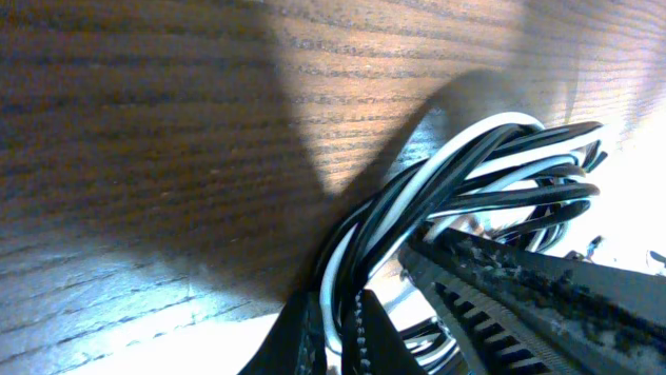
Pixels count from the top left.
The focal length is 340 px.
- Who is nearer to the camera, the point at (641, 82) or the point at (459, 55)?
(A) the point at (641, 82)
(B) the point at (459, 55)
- B
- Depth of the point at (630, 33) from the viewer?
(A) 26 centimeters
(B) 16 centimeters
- B
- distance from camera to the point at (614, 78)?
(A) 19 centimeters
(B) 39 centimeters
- A
